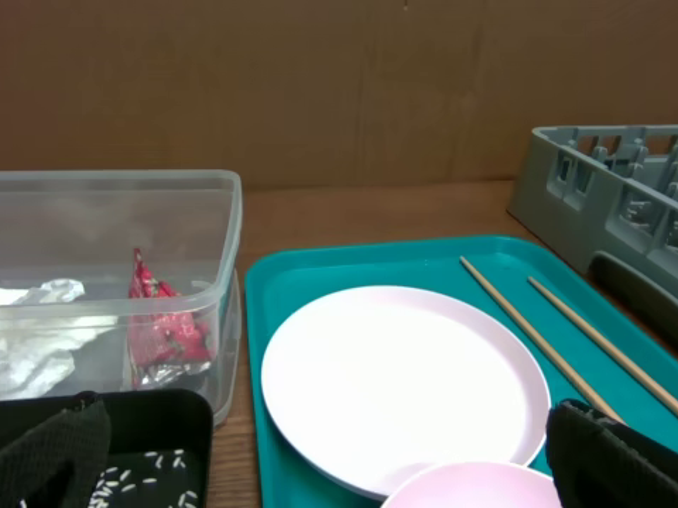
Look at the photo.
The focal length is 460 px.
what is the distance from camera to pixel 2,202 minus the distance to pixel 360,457 ~0.091 metres
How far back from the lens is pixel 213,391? ~0.265 metres
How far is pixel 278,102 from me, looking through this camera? ~0.553 metres
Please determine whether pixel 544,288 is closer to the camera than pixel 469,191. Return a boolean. true
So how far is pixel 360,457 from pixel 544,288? ~0.250 metres
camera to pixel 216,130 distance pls ~0.557 metres
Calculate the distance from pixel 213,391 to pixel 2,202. ~0.244 metres
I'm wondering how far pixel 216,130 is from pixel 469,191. ~0.341 metres
